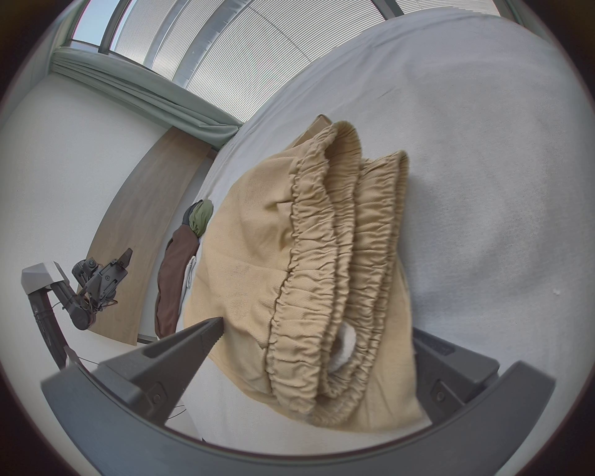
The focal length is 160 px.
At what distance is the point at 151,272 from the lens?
68.3cm

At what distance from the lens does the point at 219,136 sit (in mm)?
1017

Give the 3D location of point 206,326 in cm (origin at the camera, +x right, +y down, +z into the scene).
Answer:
(-4.9, 4.8, 7.5)

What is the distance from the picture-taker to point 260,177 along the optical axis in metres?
0.137

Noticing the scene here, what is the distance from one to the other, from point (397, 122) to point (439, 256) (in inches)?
4.49

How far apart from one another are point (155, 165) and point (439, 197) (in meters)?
1.354

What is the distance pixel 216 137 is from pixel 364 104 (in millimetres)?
1275

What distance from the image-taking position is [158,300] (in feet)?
1.374

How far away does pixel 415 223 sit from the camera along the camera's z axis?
0.247 feet

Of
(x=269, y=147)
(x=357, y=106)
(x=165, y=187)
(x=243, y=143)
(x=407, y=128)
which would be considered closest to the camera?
(x=407, y=128)

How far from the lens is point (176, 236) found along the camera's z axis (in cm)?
49.2

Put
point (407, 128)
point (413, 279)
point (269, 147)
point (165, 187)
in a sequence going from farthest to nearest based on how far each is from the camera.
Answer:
point (165, 187), point (269, 147), point (407, 128), point (413, 279)

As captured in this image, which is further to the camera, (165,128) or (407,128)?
(165,128)

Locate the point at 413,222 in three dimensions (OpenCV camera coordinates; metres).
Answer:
(0.065, -0.009, 0.076)

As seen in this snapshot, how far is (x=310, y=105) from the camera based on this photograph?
24.9cm

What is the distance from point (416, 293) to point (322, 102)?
0.991 feet

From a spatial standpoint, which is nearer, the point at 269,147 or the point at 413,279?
the point at 413,279

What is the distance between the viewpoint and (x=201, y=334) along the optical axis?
0.067 meters

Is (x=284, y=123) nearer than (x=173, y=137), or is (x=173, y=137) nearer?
(x=284, y=123)

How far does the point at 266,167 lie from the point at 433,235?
5.30 inches

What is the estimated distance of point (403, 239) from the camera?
77 millimetres

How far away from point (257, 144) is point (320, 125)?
0.288 metres

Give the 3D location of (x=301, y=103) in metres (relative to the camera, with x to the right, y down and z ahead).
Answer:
(0.010, -0.298, 0.291)
